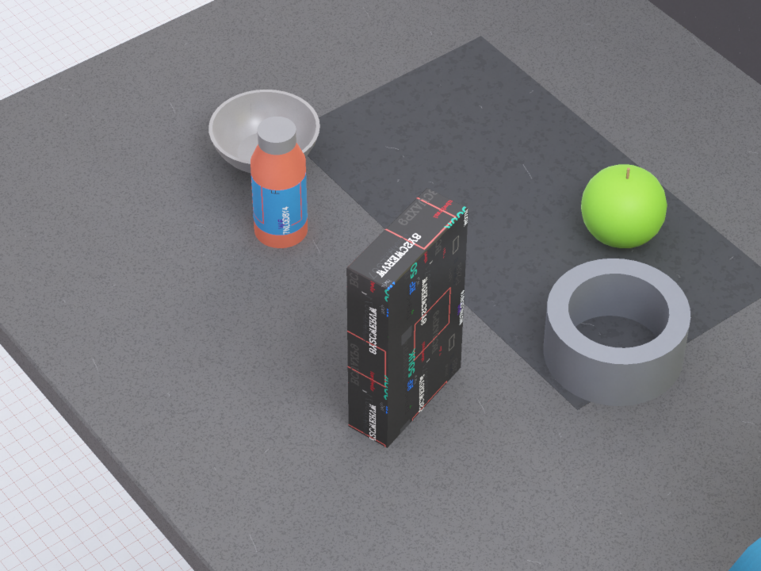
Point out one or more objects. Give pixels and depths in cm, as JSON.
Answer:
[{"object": "bowl", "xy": [246, 116], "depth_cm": 178.6}, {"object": "bottle", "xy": [279, 185], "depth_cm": 165.0}]

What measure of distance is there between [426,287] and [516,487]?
0.549 feet

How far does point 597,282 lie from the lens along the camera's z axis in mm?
1621

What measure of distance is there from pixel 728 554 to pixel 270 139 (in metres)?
0.468

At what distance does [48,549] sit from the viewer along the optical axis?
2246 millimetres

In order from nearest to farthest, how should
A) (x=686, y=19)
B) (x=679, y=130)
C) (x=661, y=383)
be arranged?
1. (x=661, y=383)
2. (x=679, y=130)
3. (x=686, y=19)

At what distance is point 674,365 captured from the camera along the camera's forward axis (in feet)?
5.199

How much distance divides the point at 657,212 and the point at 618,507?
10.37 inches

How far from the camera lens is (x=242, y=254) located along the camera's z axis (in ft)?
5.565

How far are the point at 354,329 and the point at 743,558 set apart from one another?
371 millimetres

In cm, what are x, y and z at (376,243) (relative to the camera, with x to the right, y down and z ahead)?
(-0.3, -2.9, 146.4)

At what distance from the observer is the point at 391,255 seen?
4.777ft

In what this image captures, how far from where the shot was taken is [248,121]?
1787 millimetres

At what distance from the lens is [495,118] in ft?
5.928

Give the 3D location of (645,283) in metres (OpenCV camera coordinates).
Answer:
(0.203, -0.002, 1.613)

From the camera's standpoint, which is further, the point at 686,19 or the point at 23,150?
the point at 686,19

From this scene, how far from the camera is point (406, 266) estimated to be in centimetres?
144.9

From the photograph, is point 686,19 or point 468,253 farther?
point 686,19
